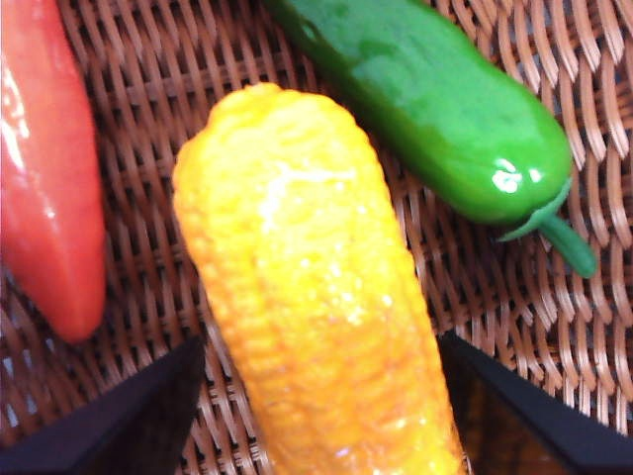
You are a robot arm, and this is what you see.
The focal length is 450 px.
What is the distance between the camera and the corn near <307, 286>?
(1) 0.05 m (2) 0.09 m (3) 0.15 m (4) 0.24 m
(2)
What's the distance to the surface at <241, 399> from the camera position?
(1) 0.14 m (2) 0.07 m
(1)
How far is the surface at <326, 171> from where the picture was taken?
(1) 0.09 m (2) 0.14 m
(1)
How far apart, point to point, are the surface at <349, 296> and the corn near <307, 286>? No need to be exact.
0.01 m
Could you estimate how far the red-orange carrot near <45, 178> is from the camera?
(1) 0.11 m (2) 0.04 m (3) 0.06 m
(1)
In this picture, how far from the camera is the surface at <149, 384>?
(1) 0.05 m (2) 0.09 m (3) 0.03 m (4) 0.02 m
(2)
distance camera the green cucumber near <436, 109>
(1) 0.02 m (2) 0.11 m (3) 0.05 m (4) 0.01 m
(2)
